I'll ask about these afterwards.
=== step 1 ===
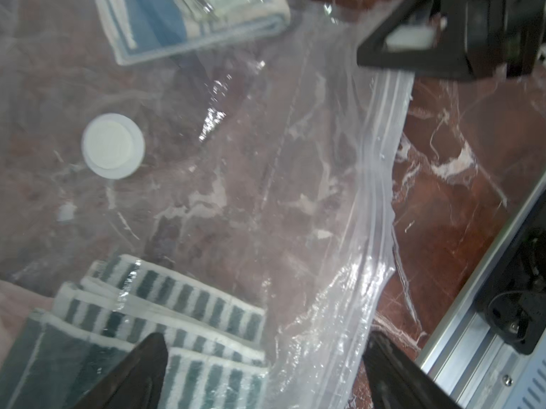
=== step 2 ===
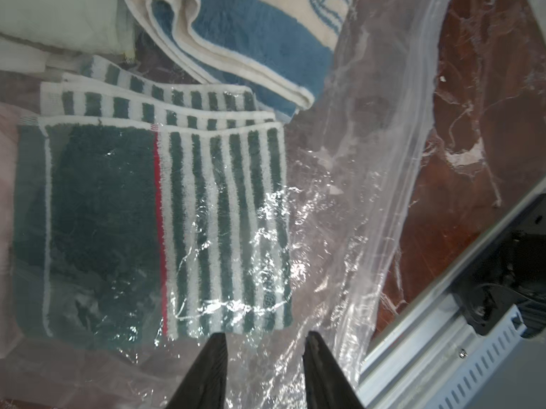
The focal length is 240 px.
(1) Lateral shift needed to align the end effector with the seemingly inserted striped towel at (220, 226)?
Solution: Something like 31 mm to the left.
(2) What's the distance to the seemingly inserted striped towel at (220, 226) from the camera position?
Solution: The seemingly inserted striped towel at (220, 226) sits about 168 mm away.
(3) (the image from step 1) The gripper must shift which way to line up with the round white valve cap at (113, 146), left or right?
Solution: Left.
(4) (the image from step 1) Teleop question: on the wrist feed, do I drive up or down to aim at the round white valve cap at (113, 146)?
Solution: The gripper should go up.
